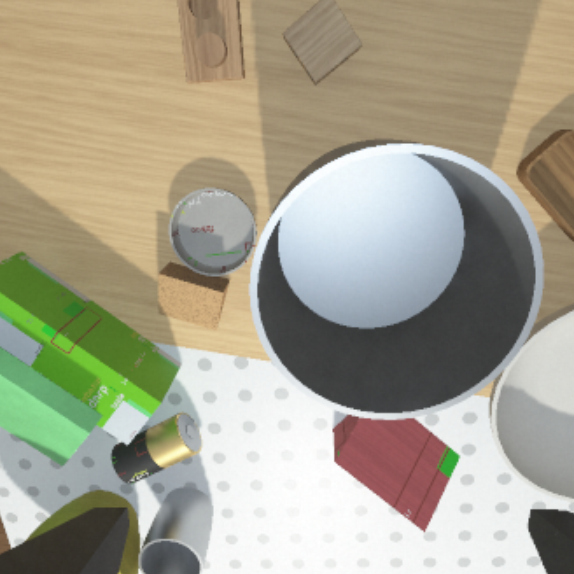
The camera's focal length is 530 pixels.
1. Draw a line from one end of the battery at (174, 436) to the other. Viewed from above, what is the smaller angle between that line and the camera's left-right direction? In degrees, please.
30 degrees.
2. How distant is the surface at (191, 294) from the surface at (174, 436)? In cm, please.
10.7 centimeters.
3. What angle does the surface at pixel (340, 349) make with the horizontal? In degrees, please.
88 degrees.
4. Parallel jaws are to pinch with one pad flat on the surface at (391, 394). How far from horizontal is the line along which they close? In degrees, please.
0 degrees.
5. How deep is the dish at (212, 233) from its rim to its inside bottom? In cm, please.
1.1 centimeters.
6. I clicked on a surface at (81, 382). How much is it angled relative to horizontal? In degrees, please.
0 degrees.
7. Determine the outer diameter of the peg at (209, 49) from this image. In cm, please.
1.7 centimeters.
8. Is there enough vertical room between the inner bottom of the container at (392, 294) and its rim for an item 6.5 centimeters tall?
Yes.
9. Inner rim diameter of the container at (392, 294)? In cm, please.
12.4 centimeters.
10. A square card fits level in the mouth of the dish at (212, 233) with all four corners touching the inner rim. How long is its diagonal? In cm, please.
5.4 centimeters.
